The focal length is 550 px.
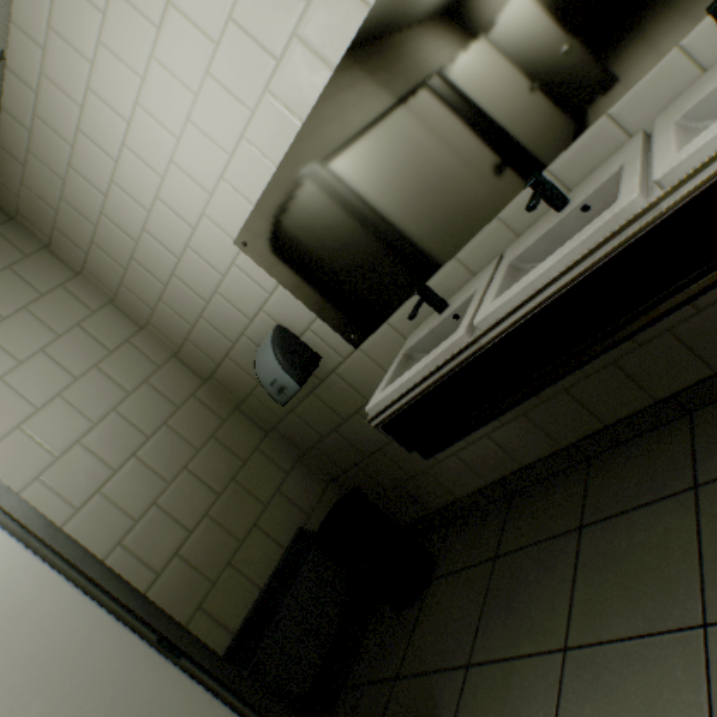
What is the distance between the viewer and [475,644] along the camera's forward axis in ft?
7.62

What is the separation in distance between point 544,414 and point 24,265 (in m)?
2.95

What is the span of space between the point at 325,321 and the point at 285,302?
0.74 ft

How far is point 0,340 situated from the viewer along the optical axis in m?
2.89

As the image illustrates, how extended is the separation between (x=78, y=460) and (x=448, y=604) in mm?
1950

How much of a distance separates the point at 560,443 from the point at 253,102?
2018 millimetres

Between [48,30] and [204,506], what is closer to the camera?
[48,30]

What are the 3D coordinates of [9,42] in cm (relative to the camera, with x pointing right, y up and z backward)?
(-164, 149, -248)

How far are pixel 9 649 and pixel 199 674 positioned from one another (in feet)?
1.58

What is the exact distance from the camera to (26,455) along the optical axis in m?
2.70

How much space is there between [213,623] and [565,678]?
170cm

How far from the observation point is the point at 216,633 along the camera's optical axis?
2785 millimetres

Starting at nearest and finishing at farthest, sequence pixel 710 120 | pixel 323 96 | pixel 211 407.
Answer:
pixel 710 120 → pixel 323 96 → pixel 211 407

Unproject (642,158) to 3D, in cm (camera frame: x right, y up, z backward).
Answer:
(77, 55, -146)

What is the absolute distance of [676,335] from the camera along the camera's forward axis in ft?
6.66

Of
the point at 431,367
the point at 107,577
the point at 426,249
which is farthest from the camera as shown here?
the point at 426,249

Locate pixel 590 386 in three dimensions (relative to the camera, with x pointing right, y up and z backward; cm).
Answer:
(98, -11, -232)

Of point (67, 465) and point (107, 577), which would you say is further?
point (67, 465)

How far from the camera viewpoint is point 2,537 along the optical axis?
1497 mm

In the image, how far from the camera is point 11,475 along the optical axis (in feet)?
8.63

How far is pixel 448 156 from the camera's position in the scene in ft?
6.46

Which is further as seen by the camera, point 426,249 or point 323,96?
point 426,249

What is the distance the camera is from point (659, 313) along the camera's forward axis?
1.45 meters
